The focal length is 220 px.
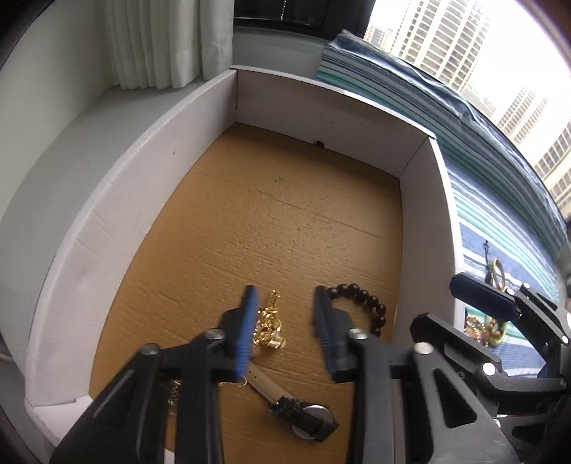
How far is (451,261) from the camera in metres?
0.15

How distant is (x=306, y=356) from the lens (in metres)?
0.18

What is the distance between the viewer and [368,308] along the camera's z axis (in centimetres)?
21.1

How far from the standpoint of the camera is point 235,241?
0.23m

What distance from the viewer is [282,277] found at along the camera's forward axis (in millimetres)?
216

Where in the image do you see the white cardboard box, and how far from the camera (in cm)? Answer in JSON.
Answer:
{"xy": [150, 186], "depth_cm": 19.1}

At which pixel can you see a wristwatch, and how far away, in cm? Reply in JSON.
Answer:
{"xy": [307, 418], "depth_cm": 13.9}

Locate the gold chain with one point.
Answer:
(269, 325)

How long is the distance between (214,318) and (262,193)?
0.492ft

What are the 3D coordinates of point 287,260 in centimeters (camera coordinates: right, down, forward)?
(0.4, 2.6, 22.5)

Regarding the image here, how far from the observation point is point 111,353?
0.15 m

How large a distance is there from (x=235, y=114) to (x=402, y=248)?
1.031ft

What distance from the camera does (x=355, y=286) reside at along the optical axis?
213 millimetres

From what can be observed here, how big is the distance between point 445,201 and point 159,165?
0.30 m

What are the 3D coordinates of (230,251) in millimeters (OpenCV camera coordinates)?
(-55, 16, 220)

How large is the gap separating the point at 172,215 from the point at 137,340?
0.14 meters

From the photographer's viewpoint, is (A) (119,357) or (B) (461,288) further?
(A) (119,357)

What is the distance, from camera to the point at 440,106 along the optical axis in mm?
327

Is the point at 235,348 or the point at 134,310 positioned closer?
the point at 235,348

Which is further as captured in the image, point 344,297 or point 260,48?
point 260,48
